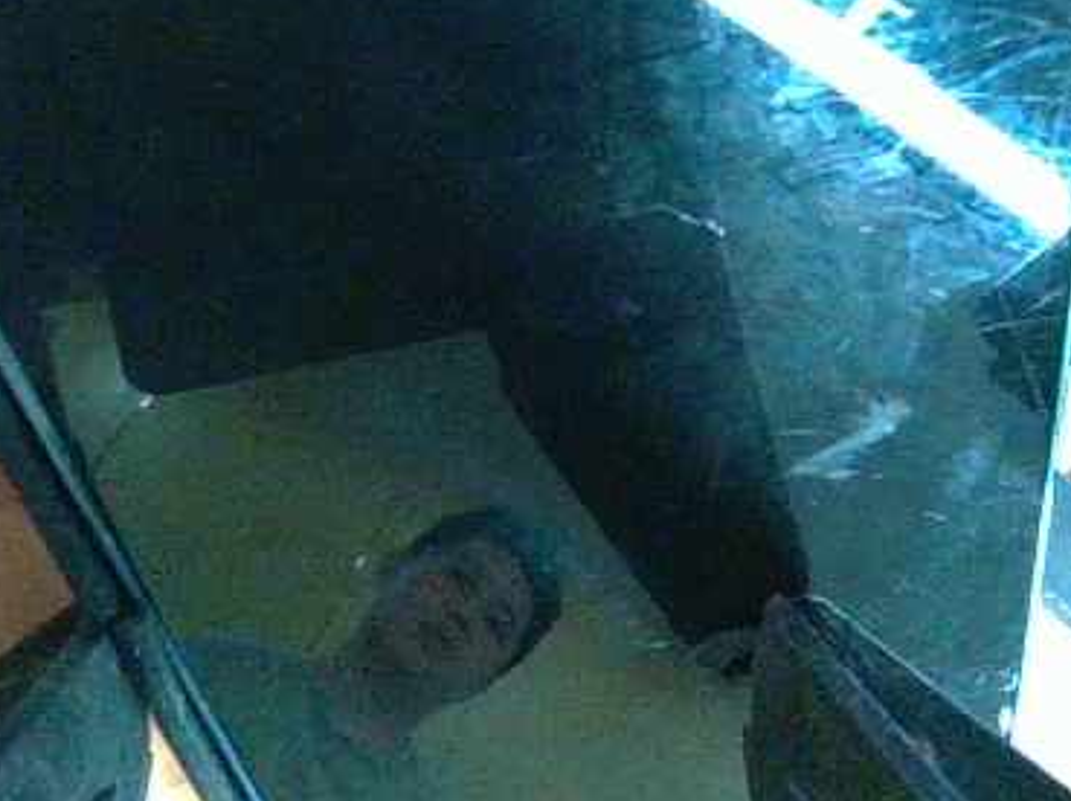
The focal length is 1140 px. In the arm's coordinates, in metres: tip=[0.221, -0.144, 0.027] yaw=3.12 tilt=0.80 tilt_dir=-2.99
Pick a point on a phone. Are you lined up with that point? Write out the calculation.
Phone: at (445, 47)
Spot straight below the gripper: (447, 668)
Offset right in the picture ≈ -0.001 m
Offset up in the picture ≈ 0.052 m
Picture right, in the arm's axes = (cos(yaw), sin(yaw)) = (cos(3.12), sin(3.12)) = (-1.000, 0.022)
Picture up, in the arm's axes = (-sin(yaw), cos(yaw)) = (-0.022, -1.000)
Move = offset right × picture right + offset up × picture up = -0.001 × (-1.000, 0.022) + 0.052 × (-0.022, -1.000) = (0.000, -0.052) m
Goal = tip + move = (0.221, -0.144) + (0.000, -0.052) = (0.221, -0.196) m
Distance to move = √(0.000² + (-0.052)²) = 0.052 m
Lined up (within 0.02 m)? 0.052 ≥ 0.02, so no
